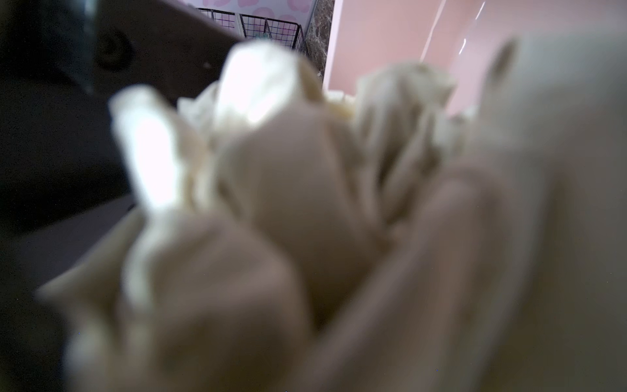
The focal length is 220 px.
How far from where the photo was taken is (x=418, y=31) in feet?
0.777

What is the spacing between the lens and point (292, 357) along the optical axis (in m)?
0.054

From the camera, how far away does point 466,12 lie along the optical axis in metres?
0.216

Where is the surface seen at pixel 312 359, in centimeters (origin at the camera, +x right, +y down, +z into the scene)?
(0.2, 3.8, 5.4)

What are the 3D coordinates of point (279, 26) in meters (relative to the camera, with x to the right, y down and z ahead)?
(-0.064, -0.379, 0.525)

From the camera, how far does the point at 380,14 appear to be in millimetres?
230

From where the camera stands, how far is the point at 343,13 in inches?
8.96

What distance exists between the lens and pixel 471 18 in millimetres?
216

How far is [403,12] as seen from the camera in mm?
230

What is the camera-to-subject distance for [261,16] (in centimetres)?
50.7

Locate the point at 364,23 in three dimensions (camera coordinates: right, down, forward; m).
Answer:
(0.062, -0.172, 0.233)

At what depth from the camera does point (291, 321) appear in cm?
5.4
